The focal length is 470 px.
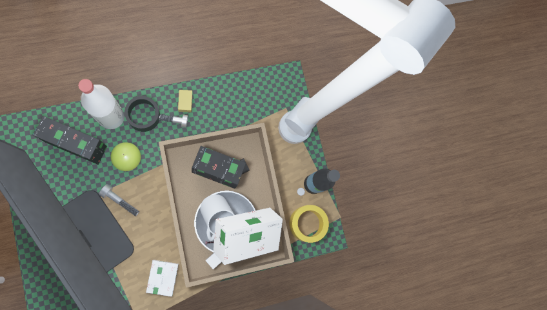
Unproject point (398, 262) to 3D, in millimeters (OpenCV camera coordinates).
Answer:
(608, 520, 2278)

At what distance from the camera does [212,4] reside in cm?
234.4

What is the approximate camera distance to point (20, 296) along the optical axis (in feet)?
6.604

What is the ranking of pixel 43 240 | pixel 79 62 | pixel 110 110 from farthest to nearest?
pixel 79 62 → pixel 110 110 → pixel 43 240

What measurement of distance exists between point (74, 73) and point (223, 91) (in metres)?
1.107

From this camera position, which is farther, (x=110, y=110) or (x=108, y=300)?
(x=110, y=110)

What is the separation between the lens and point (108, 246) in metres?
1.296

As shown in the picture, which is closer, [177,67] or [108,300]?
[108,300]

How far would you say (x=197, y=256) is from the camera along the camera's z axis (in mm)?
1333

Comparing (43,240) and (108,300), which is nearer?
(43,240)

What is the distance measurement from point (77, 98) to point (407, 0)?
1.749 metres

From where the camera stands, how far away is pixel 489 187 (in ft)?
7.901

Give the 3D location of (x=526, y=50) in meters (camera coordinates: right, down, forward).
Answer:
(1.378, -0.568, 2.566)

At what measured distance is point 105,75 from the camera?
2212 mm

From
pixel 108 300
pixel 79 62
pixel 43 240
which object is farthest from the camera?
pixel 79 62

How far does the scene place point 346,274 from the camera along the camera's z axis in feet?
7.322

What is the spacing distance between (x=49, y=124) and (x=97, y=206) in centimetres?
25.6

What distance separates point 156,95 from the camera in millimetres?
1394

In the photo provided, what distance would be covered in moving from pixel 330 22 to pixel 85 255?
69.08 inches

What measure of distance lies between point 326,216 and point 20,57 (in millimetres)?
1672

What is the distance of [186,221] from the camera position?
134.4 cm

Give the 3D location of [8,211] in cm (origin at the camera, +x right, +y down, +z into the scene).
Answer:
(-116.2, 24.7, 205.8)

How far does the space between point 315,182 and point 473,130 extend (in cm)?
150.8
